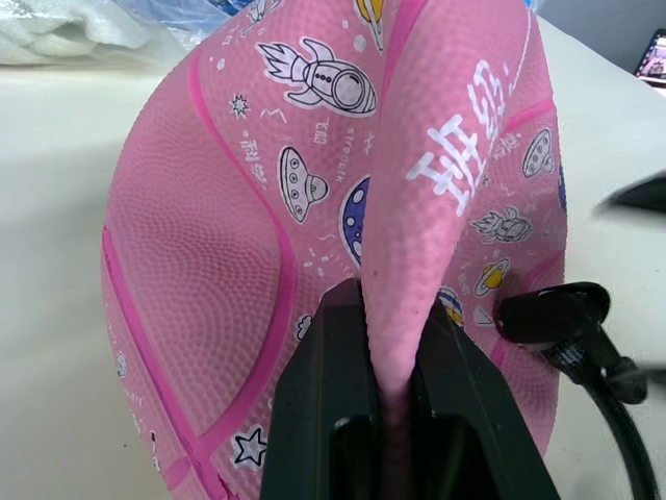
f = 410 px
> Need the closer of the ball located at (x=312, y=208) and the point at (x=488, y=100) to the camera.
A) the ball located at (x=312, y=208) B) the point at (x=488, y=100)
B)
> Say how far the ball located at (x=312, y=208) is from the point at (x=367, y=367).
A) 0.039 m B) 0.092 m C) 0.141 m D) 0.059 m
D)
> If I'm looking through this camera, how far away is the point at (x=430, y=158)?
A) 0.061 m B) 0.123 m
A)
